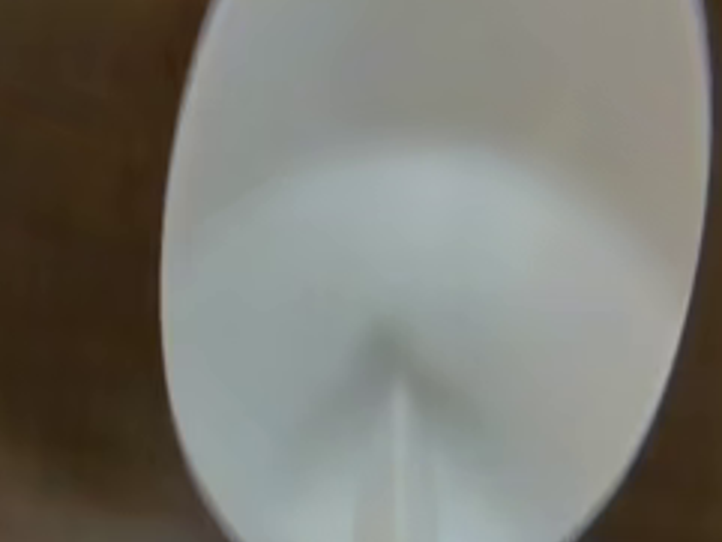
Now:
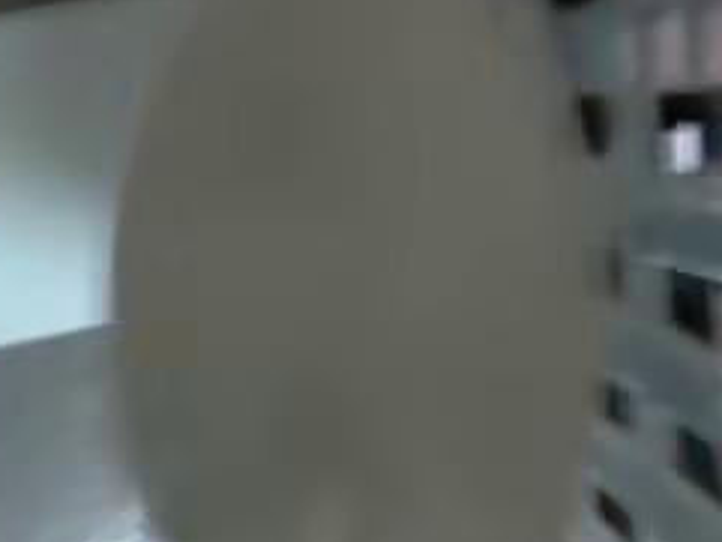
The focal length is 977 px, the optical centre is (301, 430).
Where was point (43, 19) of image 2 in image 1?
out of view
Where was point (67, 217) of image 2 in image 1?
out of view
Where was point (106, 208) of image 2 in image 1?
out of view
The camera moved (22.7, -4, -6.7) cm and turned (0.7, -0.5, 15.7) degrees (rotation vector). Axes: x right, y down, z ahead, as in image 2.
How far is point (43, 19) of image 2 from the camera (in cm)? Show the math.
Match in image 1: out of view, so can't triangulate
Depth by eye ≈ 13.3 cm
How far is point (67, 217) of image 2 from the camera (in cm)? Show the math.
Match in image 1: out of view, so can't triangulate
Depth by eye ≈ 14.2 cm
